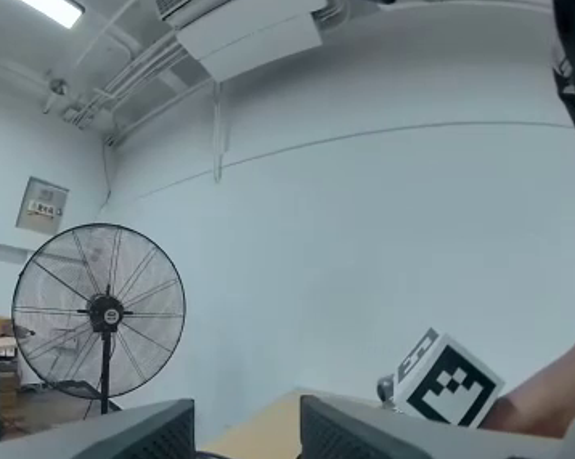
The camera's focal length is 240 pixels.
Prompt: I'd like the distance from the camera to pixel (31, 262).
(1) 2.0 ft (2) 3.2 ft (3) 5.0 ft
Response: 1

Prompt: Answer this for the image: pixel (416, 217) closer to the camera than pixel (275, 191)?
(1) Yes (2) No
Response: 1

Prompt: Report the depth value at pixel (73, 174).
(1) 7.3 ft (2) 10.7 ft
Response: 1

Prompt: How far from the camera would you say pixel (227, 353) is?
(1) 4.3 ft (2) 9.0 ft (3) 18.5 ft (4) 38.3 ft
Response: 1

